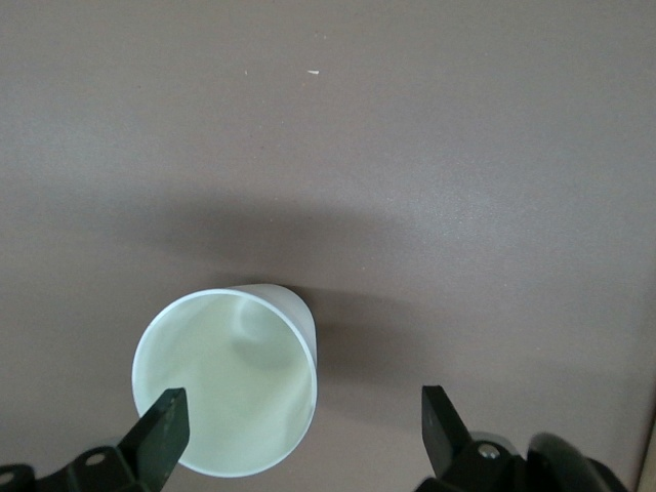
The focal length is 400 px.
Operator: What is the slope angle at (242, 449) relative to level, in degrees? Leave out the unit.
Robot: 82
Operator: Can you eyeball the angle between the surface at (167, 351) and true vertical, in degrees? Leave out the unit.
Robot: 11
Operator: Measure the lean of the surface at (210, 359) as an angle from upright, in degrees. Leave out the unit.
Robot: 13
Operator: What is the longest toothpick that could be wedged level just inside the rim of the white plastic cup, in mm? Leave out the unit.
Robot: 73
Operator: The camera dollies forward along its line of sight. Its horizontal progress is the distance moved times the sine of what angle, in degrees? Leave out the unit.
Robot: 7
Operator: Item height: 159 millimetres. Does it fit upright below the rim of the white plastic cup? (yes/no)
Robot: No
